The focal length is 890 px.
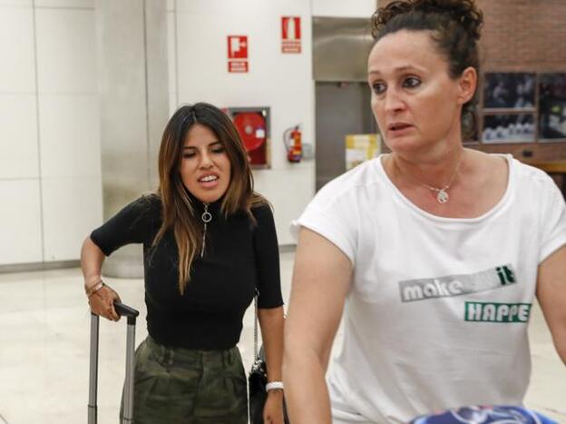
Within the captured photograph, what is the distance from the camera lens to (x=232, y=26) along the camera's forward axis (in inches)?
438

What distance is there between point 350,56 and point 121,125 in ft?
12.3

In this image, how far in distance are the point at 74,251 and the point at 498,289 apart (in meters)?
9.63

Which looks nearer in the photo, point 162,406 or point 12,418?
point 162,406

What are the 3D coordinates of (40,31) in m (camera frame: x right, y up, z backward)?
(-2.82, 2.10, -10.34)

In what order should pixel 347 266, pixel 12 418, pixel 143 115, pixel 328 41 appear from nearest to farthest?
1. pixel 347 266
2. pixel 12 418
3. pixel 143 115
4. pixel 328 41

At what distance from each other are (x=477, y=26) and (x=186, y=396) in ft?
5.35

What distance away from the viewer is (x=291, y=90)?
11.6 m

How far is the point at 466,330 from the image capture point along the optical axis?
1.64 meters

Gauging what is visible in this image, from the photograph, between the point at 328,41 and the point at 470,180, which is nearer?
the point at 470,180

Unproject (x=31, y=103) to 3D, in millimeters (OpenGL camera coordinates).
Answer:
(-2946, 1263, -10406)

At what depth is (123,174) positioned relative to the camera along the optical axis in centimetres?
990

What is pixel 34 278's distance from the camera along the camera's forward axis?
1012 centimetres

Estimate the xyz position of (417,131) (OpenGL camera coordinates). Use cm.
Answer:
(25, 15, -164)

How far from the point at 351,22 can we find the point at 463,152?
1053cm

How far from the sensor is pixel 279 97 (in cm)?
1149

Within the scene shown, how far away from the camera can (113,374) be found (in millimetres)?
6074

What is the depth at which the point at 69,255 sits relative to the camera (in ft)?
35.3

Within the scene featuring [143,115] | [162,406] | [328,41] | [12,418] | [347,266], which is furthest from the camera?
[328,41]

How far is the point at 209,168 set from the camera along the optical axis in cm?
297

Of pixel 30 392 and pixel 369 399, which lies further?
pixel 30 392

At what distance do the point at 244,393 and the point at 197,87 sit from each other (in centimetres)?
837

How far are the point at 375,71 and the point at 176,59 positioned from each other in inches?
374
